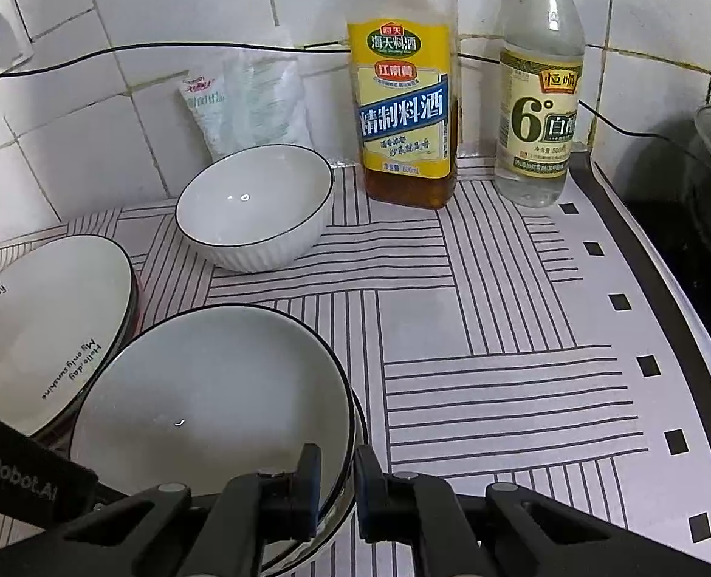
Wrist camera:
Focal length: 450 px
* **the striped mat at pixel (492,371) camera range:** 0.265 m
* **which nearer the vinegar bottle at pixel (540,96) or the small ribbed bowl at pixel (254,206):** the vinegar bottle
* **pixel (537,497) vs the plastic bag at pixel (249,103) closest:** pixel (537,497)
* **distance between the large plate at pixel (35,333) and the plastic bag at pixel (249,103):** 0.258 m
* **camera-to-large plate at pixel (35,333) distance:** 0.303 m
